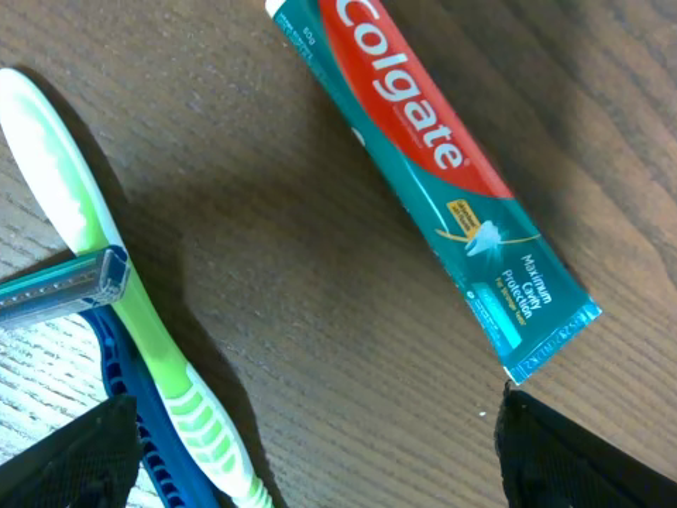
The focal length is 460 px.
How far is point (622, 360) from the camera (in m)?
0.152
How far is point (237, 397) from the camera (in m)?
0.129
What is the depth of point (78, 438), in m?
0.075
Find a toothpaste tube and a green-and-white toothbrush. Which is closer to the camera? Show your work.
Toothpaste tube: pixel (533, 308), depth ≈ 13.2 cm
Green-and-white toothbrush: pixel (50, 161), depth ≈ 10.7 cm
Comparison: 10.7 < 13.2
Closer: green-and-white toothbrush
